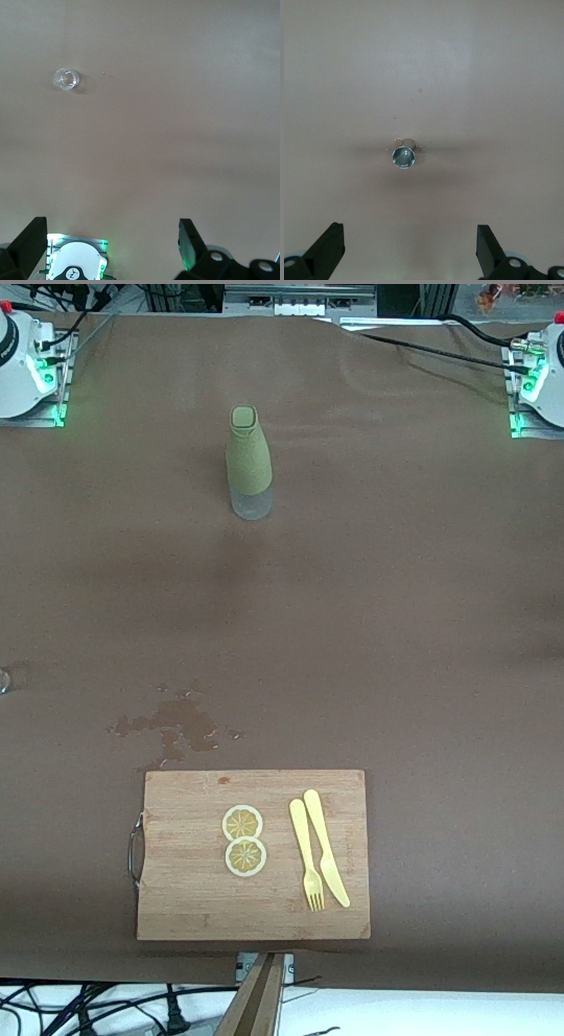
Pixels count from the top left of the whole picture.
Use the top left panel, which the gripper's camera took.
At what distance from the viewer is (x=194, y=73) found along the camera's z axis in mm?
573

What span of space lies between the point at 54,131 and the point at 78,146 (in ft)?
0.253

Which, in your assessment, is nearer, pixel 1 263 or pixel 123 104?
pixel 1 263

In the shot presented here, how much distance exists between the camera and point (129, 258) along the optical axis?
0.756 metres

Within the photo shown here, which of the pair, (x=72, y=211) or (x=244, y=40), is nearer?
(x=244, y=40)

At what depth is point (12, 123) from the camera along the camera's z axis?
0.589m

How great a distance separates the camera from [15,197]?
0.661 meters

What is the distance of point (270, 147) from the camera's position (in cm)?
64.9

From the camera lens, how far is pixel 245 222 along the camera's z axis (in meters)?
0.730

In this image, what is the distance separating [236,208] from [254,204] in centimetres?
5.6

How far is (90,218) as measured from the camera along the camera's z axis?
0.697 meters

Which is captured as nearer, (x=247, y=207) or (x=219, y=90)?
(x=219, y=90)

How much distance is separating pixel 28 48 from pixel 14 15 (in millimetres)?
74

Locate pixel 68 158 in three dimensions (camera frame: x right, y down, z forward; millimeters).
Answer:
(-203, 54, 630)

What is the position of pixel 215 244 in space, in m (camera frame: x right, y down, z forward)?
(0.248, 0.348, 0.754)

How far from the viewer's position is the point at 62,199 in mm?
670

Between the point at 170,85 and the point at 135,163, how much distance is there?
9.19 inches
